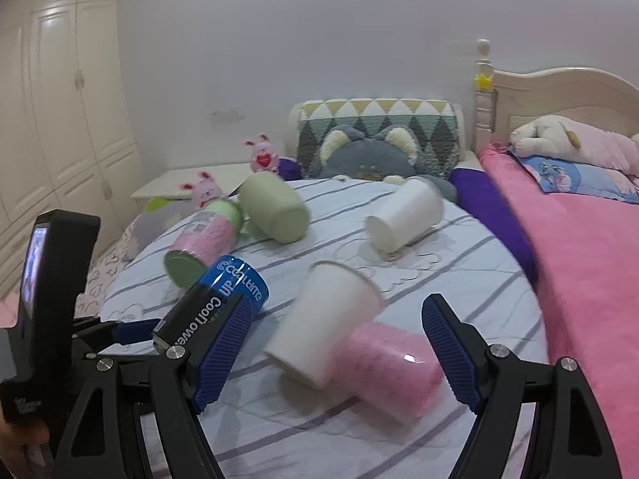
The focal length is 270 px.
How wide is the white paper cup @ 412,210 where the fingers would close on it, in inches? Approx. 2.4 inches.
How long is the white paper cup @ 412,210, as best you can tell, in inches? Approx. 4.2 inches.
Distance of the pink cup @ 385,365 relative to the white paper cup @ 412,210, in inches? Approx. 7.9 inches.
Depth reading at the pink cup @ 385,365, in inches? Approx. 5.9 inches.
